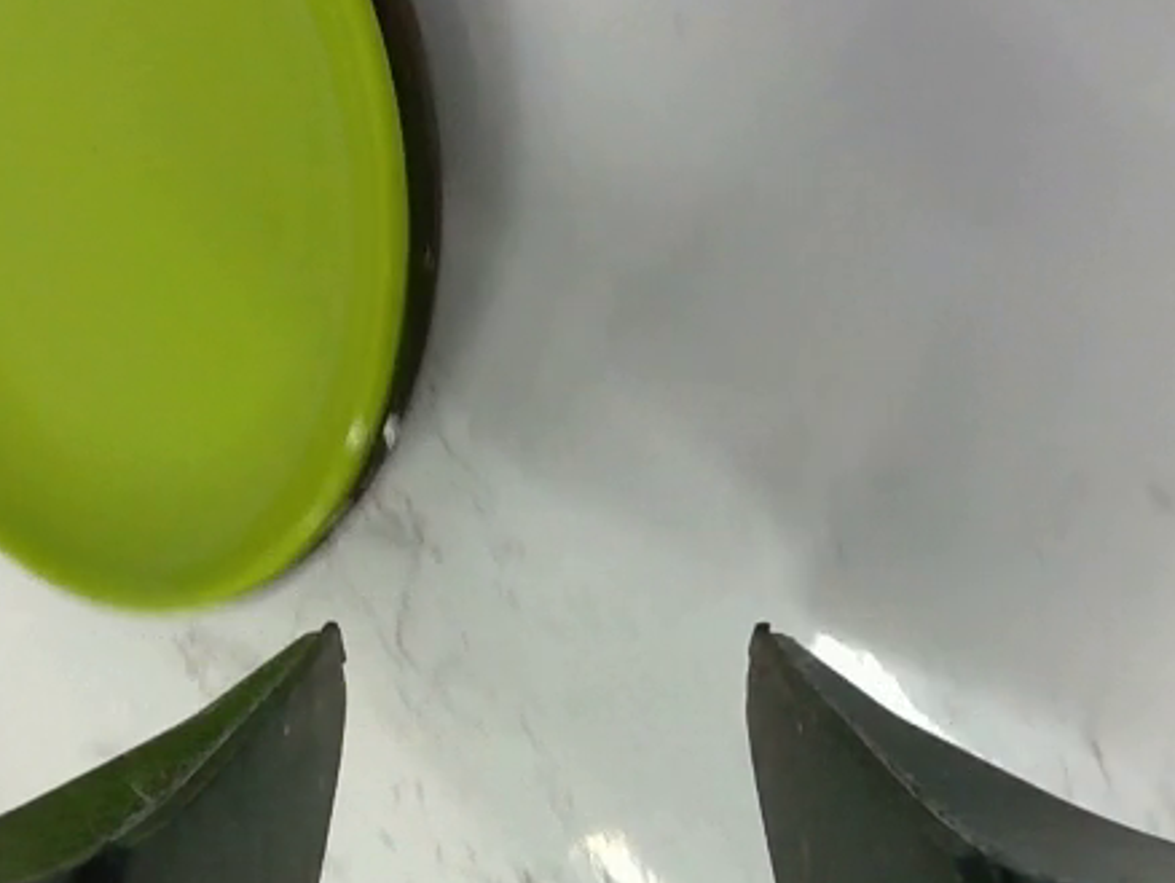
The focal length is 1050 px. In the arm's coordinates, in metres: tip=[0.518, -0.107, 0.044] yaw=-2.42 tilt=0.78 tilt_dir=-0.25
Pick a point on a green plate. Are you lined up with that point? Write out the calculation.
Green plate: at (100, 122)
Where the gripper would land if lowered straight down: (637, 596)
Error right in the image ≈ -0.101 m
Error up in the image ≈ 0.079 m
Image right, in the arm's axes = (cos(yaw), sin(yaw)) = (cos(-2.42), sin(-2.42)) = (-0.751, -0.661)
Image up, in the arm's axes = (-sin(yaw), cos(yaw)) = (0.661, -0.751)
Move = error right × image right + error up × image up = -0.101 × (-0.751, -0.661) + 0.079 × (0.661, -0.751) = (0.128, 0.007) m
New position = tip + move = (0.518, -0.107) + (0.128, 0.007) = (0.646, -0.100) m
Distance to move = √(0.128² + 0.007²) = 0.128 m
Lined up (within 0.02 m)? 0.128 ≥ 0.02, so no
